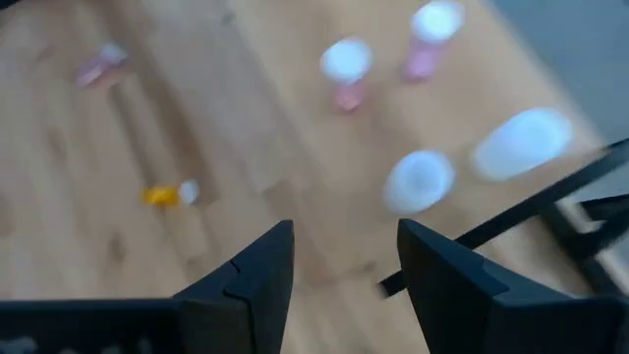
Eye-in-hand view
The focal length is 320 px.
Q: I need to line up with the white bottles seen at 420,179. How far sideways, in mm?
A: right by 44
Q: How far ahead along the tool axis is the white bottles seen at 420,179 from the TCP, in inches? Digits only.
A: 2.8
